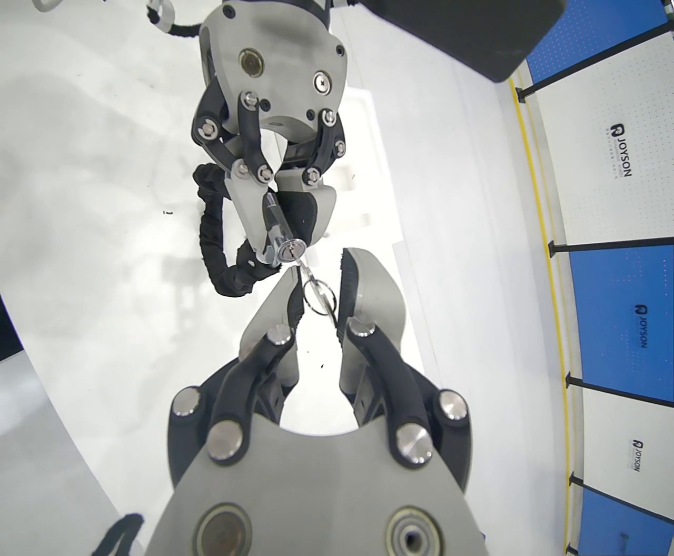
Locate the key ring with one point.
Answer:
[317, 296]

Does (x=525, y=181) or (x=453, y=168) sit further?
(x=525, y=181)

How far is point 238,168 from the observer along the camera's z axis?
13.2 cm

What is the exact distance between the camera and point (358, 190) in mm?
482

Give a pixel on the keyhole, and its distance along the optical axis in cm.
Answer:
[291, 249], 14.8 cm

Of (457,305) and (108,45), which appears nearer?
(108,45)

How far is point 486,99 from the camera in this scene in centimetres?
189.3

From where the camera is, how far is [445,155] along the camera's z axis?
1.60 metres

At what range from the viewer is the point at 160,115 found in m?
0.34

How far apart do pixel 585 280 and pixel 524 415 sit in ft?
4.72

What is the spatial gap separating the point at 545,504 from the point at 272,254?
404.3 centimetres

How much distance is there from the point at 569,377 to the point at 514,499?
55.77 inches

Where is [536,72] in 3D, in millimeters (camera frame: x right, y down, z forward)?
(2011, -1912, 2209)

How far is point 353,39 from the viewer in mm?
1261

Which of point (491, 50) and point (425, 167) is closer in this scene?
point (491, 50)

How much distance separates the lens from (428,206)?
4.928ft

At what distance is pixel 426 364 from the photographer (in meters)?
1.46

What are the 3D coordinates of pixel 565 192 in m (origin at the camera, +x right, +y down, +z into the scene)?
(2.287, -0.751, 2.283)

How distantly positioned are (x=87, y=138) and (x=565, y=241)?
11.063 ft
